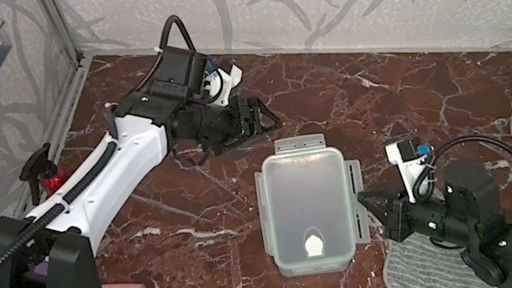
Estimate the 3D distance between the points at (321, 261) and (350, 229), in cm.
7.2
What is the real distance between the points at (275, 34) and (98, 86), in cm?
44.1
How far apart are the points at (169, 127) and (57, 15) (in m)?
0.697
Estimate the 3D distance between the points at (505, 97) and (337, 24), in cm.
42.7
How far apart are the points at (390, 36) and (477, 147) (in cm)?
34.9
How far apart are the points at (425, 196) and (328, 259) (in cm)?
20.8
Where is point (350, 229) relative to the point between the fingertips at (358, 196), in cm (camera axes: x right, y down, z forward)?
-1.3, 5.6, 0.6
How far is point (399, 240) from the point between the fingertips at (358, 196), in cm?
11.3
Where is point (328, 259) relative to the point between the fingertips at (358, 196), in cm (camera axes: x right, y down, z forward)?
-4.8, 10.8, 1.2
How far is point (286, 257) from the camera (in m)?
0.826
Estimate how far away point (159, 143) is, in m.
0.595
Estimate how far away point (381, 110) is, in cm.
112.3
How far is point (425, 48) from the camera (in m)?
1.259
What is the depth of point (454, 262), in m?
0.894
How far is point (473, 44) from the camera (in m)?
1.267
